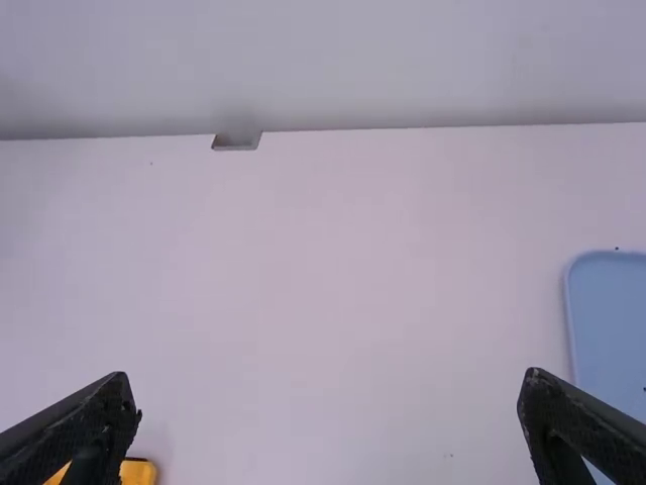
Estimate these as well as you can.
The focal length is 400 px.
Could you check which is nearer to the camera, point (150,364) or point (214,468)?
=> point (214,468)
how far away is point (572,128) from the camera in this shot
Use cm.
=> 43.7
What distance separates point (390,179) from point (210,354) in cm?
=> 26.1
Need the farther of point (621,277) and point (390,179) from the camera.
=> point (390,179)
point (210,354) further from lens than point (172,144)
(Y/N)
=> N
